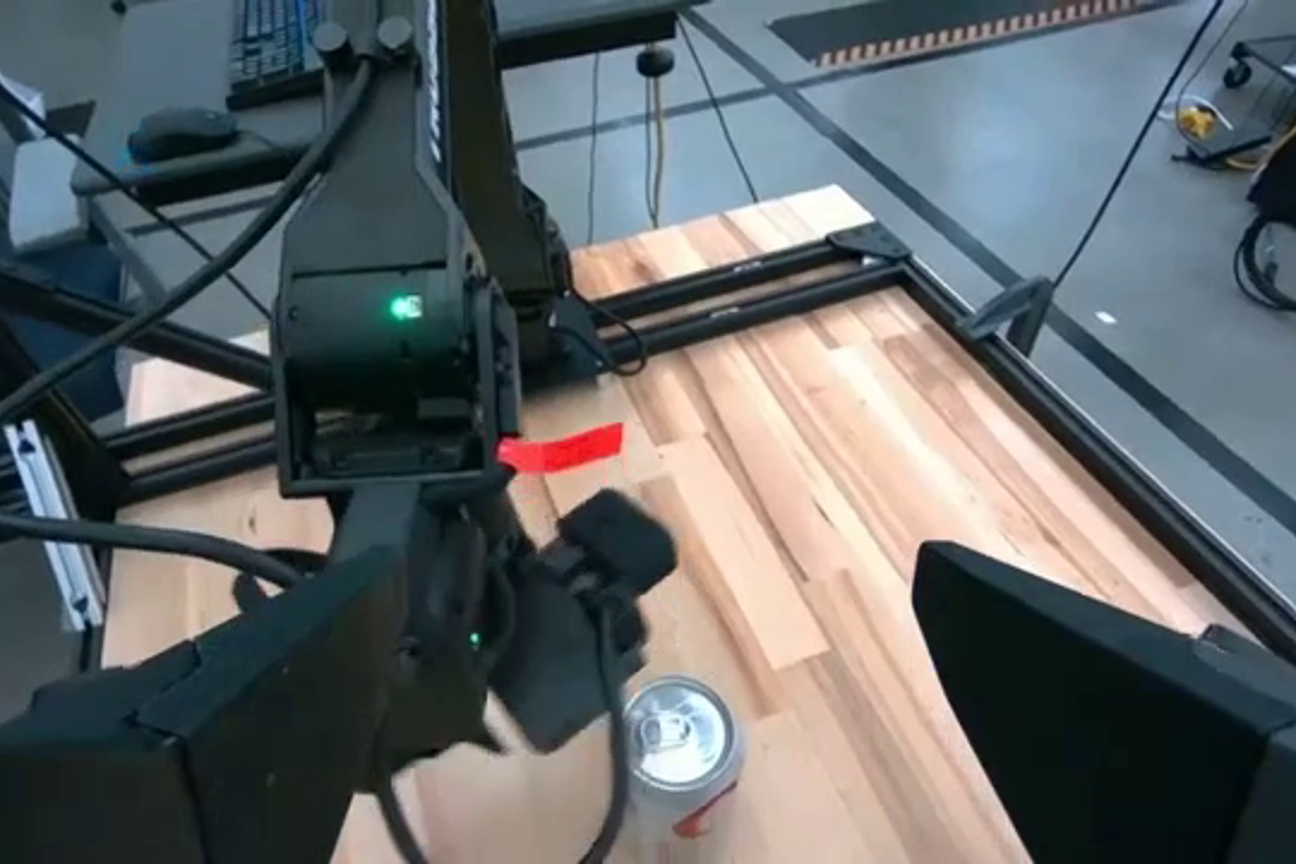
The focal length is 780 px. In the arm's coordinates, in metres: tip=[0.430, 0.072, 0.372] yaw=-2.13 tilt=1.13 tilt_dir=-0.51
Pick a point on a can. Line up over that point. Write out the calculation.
Can: at (673, 738)
Going straight down, the gripper lands: below the picture
Gap right in the picture ≈ 0.001 m
Gap up in the picture ≈ 0.083 m
Picture right, in the arm's axes = (cos(yaw), sin(yaw)) = (cos(-2.13), sin(-2.13)) = (-0.531, -0.848)
Picture up, in the arm's axes = (-sin(yaw), cos(yaw)) = (0.848, -0.531)
Move = gap right * picture right + gap up * picture up = 0.001 * (-0.531, -0.848) + 0.083 * (0.848, -0.531) = (0.070, -0.045) m
Target = tip + move = (0.430, 0.072) + (0.070, -0.045) = (0.500, 0.027) m
Length of the move = sqrt(0.070^2 + (-0.045)^2) = 0.083 m
Lined up to begin with (within 0.02 m)? 0.083 >= 0.02, so no
